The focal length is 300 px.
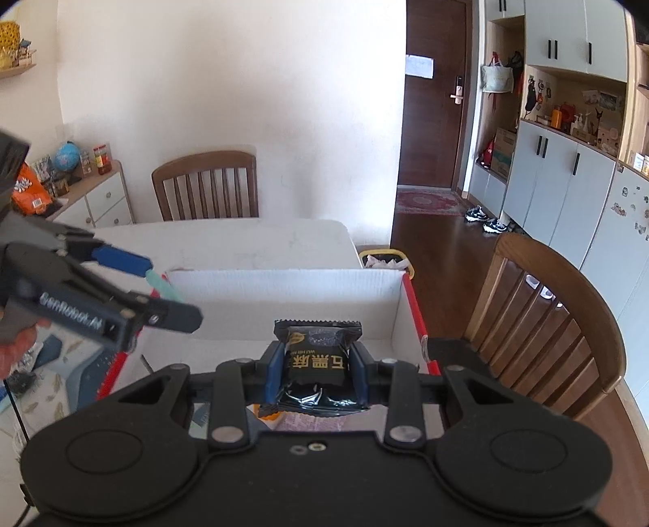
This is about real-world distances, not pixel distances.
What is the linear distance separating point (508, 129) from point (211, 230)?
2.686 metres

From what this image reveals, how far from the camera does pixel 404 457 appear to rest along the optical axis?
0.164 ft

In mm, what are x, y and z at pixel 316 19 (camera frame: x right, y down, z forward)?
(-3, -981, 839)

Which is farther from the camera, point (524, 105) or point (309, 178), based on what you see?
point (524, 105)

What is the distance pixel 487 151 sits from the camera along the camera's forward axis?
2245 millimetres

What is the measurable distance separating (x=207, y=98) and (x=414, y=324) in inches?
47.36

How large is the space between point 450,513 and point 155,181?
1.326 m

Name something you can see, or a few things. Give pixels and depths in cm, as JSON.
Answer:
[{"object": "glossy black snack packet", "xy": [316, 357], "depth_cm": 13.3}]

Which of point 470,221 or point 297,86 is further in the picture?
point 470,221

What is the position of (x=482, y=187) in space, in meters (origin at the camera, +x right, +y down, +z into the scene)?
(1.544, -0.839, 2.439)

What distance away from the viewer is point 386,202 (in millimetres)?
1323

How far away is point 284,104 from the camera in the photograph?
1059 millimetres

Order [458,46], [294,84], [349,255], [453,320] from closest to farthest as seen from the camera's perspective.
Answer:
[349,255], [294,84], [453,320], [458,46]

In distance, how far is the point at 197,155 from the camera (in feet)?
3.630

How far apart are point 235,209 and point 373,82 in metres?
0.798

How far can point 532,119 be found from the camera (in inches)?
65.21

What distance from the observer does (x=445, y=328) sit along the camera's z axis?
1.434 meters

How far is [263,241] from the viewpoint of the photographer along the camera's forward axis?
583 mm
